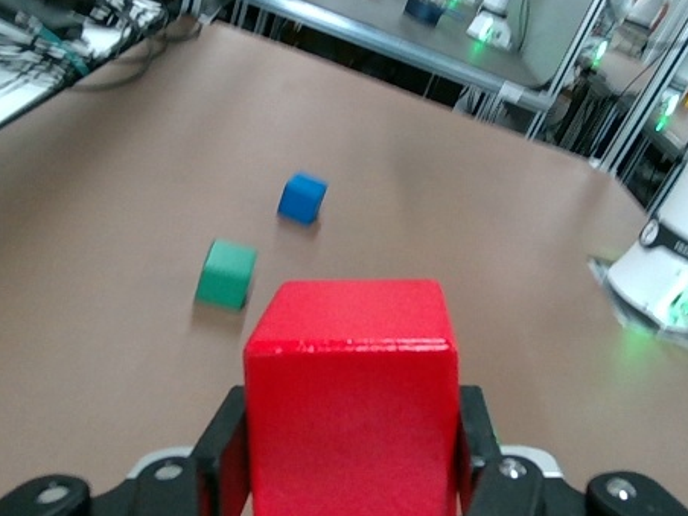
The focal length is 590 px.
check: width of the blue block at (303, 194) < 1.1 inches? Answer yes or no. no
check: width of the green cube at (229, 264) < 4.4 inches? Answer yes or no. yes
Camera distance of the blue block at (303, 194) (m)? Estimated at 0.814 meters.
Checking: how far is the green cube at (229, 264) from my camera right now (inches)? I'd say 24.7 inches.
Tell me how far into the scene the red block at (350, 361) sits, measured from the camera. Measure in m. I'd estimate 0.133 meters.
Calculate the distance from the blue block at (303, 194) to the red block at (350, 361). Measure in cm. Approximately 69.1 centimeters.
